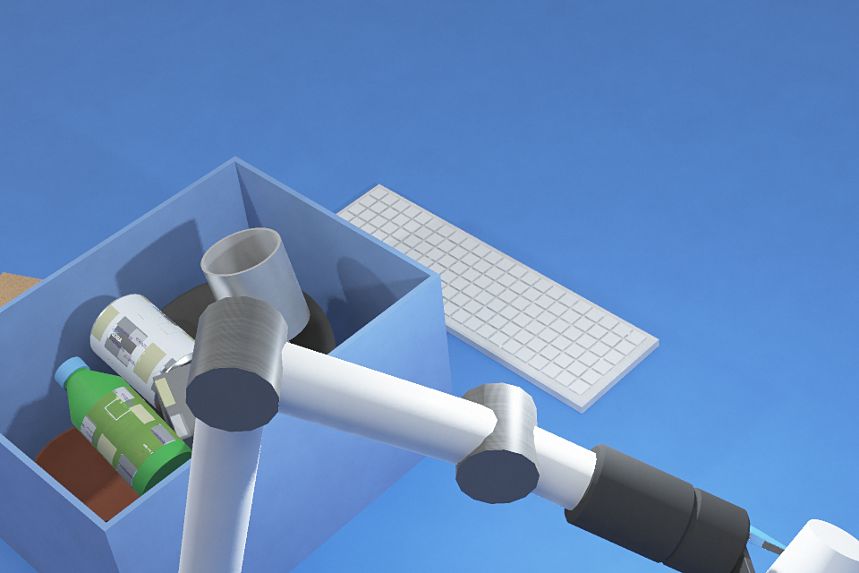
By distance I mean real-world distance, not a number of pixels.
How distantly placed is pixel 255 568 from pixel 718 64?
99.6 cm

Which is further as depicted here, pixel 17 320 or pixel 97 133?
pixel 97 133

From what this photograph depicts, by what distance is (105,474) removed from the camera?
61.83 inches

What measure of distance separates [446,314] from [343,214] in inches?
8.76

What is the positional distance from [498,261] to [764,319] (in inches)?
12.11

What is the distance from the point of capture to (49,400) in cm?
155.2

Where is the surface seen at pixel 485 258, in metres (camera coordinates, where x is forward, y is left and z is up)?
(1.760, -0.065, 0.033)

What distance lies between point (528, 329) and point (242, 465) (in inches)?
26.80

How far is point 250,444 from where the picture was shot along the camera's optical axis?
3.356 ft

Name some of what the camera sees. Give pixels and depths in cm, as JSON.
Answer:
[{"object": "mug", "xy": [259, 278], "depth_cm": 144.3}, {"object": "can", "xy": [140, 343], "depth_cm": 146.7}]

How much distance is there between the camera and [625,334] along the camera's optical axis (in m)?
1.649

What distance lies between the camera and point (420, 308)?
1.440 m

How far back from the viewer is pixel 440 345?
4.902 ft

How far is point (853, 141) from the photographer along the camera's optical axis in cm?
189.2

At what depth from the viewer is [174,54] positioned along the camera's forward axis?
2.164 m

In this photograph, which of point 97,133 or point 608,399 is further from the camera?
point 97,133

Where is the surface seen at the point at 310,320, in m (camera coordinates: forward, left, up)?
(1.527, 0.119, -0.035)

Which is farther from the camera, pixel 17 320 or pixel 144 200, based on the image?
pixel 144 200
